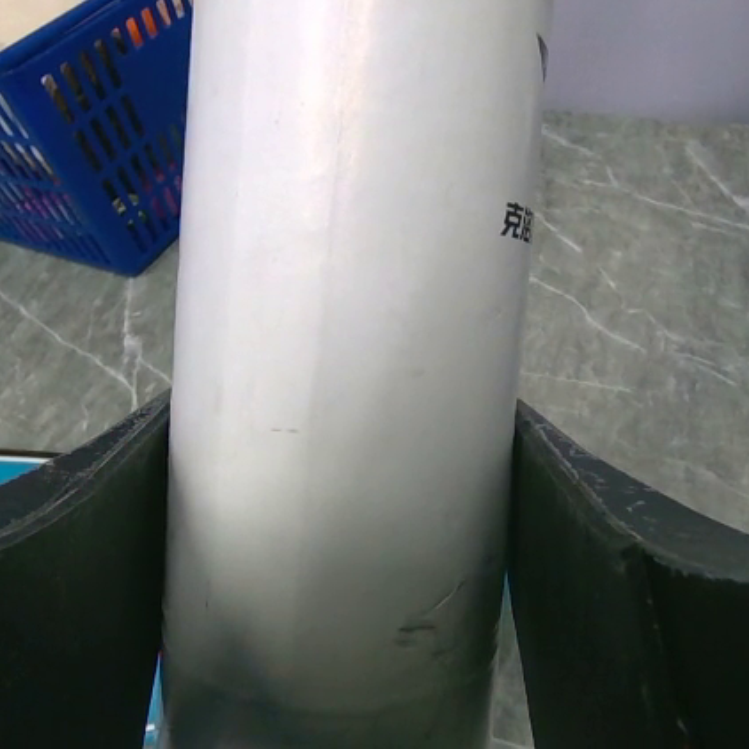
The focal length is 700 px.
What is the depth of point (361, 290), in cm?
9.7
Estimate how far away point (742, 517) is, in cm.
35.2
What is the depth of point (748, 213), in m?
0.506
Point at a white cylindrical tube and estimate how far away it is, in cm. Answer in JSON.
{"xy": [370, 47], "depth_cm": 9.5}
